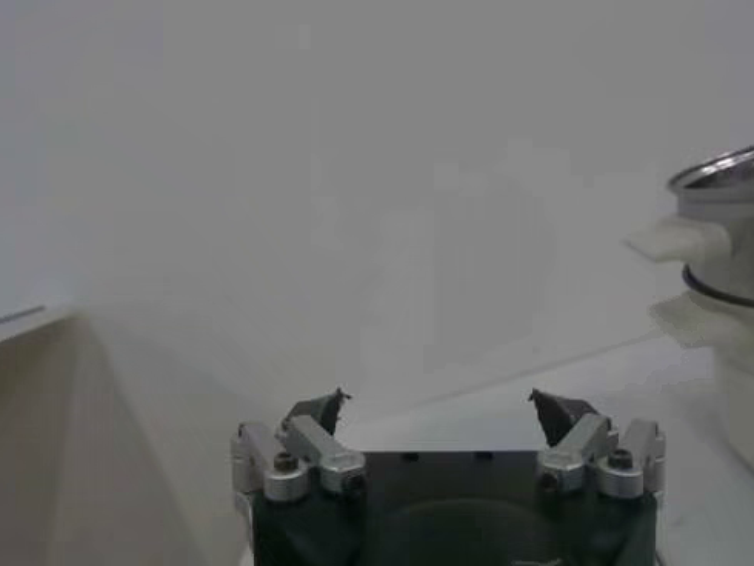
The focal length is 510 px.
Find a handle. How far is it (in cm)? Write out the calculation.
Position in the image: (683, 240)
Edges: (625, 239), (730, 239)
Size in the image = 730 − 625 = 105 px
Real size ≈ 7.0 cm
Depth = focal length × real size ÷ size in the image = 510 × 7.0 ÷ 105 = 34.0 cm
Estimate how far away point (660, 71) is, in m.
0.60
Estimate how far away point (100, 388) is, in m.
0.70
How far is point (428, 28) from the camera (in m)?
0.59
